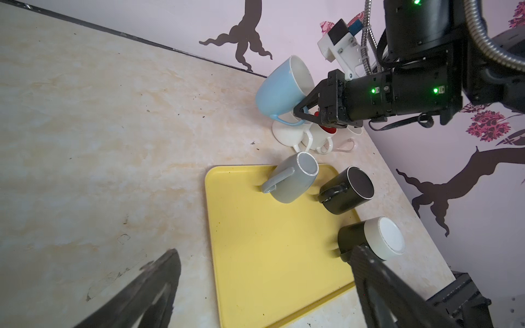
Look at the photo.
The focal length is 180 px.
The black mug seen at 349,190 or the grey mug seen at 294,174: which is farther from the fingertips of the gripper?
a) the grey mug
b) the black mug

b) the black mug

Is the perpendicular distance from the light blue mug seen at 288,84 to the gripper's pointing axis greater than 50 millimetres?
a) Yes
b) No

a) Yes

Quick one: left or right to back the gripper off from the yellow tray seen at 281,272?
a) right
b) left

b) left

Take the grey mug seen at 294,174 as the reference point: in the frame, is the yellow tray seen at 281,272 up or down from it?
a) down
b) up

a) down

